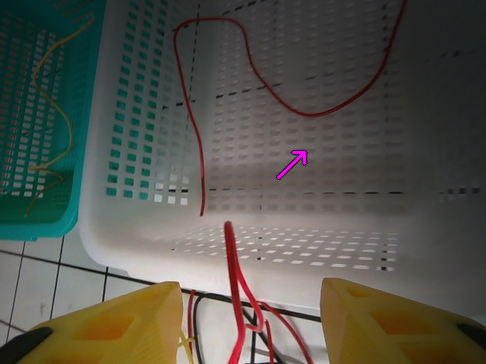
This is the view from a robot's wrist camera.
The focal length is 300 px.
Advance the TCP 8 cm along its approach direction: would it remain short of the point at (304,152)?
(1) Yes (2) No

1

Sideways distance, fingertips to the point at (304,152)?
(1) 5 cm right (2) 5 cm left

1

